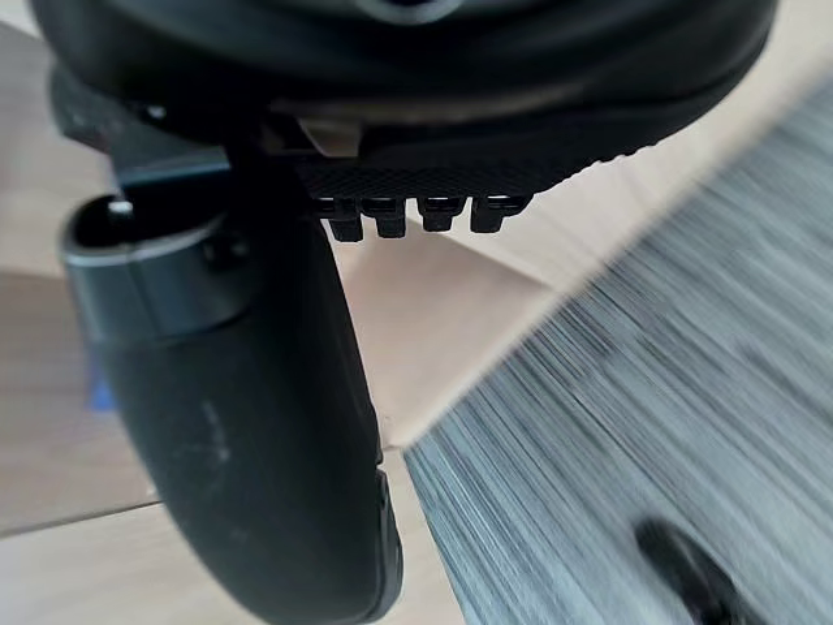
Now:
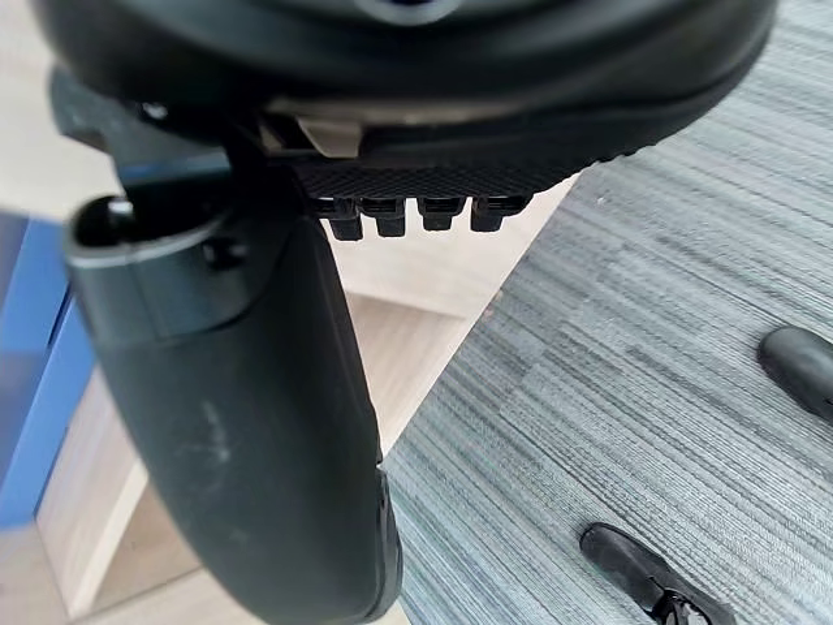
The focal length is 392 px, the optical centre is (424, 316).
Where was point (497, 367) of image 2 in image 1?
[579, 345]
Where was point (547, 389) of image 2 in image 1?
[631, 376]
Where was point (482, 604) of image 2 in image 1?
[519, 571]
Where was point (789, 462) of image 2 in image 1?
out of view
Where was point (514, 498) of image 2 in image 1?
[571, 479]
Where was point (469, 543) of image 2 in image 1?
[515, 511]
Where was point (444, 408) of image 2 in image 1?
[512, 377]
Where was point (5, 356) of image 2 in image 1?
hidden
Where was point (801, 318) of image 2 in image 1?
out of view
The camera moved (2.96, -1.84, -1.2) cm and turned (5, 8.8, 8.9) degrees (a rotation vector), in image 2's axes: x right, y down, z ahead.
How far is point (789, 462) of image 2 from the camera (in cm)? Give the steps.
Match in image 1: out of view, so can't triangulate
Depth by eye: about 45.3 cm
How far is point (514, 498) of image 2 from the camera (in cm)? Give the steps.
Match in image 1: (571, 479)
Lens distortion: small
Corrected for the turn = (571, 479) rotated by (-5, -8.8, -8.9) degrees = (535, 491)
Shift in x = 535 - 514 = 21 px
Pixels from centre = 535 - 424 = 111 px
Depth = (focal length * move right - pixels from centre * move ahead) / shift = (392 * 2.96 - 111 * (-1.2)) / 21 = (1160.32 - (-133.2)) / 21 = 1293.52 / 21 = 61.6 cm
